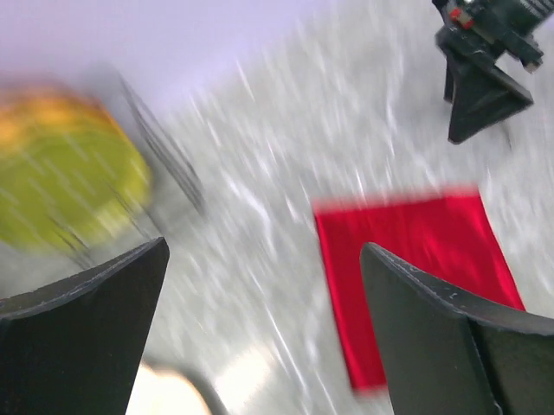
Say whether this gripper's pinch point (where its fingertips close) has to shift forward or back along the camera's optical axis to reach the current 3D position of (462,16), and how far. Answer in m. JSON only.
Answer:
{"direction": "forward", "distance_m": 0.145}

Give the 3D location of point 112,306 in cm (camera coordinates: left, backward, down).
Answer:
(4.9, -10.1, 2.9)

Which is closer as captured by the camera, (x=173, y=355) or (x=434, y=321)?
(x=434, y=321)

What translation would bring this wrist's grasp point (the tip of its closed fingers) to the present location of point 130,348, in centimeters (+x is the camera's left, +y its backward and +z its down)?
(4.3, 3.6, 2.9)

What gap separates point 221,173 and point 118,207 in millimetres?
159

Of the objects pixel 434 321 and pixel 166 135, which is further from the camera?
pixel 166 135

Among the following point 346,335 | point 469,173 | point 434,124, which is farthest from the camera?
point 434,124

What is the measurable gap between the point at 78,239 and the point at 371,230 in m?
0.418

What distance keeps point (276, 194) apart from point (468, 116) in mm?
265

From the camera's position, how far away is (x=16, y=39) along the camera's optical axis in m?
0.386

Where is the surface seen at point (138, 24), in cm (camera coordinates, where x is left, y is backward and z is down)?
(19.1, -46.6, -25.8)

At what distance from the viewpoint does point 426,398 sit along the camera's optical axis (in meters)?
0.085

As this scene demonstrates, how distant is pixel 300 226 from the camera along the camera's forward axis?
0.479m

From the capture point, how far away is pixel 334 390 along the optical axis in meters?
0.391

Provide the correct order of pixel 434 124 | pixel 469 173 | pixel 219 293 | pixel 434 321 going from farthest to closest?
pixel 434 124 > pixel 469 173 > pixel 219 293 > pixel 434 321

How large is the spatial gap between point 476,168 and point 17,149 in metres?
0.595

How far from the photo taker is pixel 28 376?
0.068 m

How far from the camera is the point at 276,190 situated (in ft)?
1.658

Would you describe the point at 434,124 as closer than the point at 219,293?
No

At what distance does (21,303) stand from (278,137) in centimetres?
49.1

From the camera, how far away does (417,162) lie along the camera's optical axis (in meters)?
0.510

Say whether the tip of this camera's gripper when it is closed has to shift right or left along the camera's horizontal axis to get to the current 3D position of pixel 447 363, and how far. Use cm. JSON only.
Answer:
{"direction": "right", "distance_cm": 4.4}

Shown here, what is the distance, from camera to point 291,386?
0.395 meters

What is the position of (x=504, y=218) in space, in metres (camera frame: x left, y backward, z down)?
(-0.317, -0.465, 0.012)

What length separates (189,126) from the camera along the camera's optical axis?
56.6cm

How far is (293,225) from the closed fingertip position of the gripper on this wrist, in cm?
33.3

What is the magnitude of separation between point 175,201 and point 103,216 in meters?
0.105
